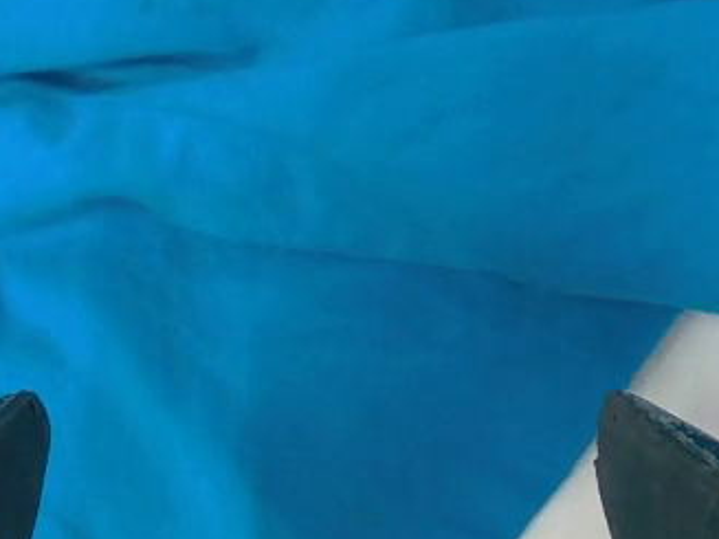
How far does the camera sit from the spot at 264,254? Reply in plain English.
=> Looks like 0.202 meters.
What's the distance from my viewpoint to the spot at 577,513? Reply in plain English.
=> Somewhere near 0.179 meters.
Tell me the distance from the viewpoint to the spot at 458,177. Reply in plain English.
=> Its depth is about 0.183 meters.
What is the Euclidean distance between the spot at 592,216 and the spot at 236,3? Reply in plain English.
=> About 0.090 meters.
